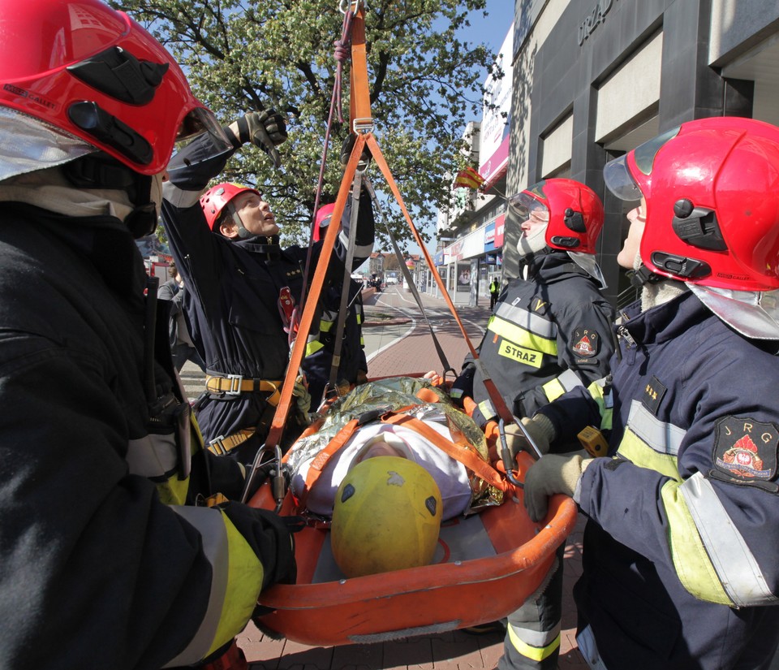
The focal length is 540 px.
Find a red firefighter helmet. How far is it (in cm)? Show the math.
Position in the image: (563, 213)
Edges: (524, 190), (599, 234)
Size in pixels = sqrt((599 - 524)^2 + (234 - 190)^2) = 87 px
Physical size: about 30.9 cm
Distance from the camera = focal length * physical size / size in pixels = 540 * 30.9 / 87 = 191.8 cm
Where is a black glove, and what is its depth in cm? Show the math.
Position in the image: (268, 540)
Edges: (237, 503), (294, 583)
Size in pixels = sqrt((294 - 237)^2 + (583 - 503)^2) = 98 px
Physical size: about 15.7 cm
Distance from the camera = focal length * physical size / size in pixels = 540 * 15.7 / 98 = 86.5 cm
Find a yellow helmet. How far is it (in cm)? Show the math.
Position in the image: (385, 517)
Edges: (351, 577), (415, 463)
Size in pixels = sqrt((415 - 351)^2 + (577 - 463)^2) = 131 px
Physical size: about 25.8 cm
Distance from the camera = focal length * physical size / size in pixels = 540 * 25.8 / 131 = 106.4 cm
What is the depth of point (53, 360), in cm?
64.1
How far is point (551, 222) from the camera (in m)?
1.909
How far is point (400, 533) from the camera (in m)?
1.044
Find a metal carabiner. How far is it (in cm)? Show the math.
Position in the image: (507, 456)
Edges: (498, 420), (518, 488)
Size in pixels = sqrt((518 - 498)^2 + (488 - 420)^2) = 71 px
Physical size: about 16.4 cm
Distance from the camera = focal length * physical size / size in pixels = 540 * 16.4 / 71 = 124.7 cm
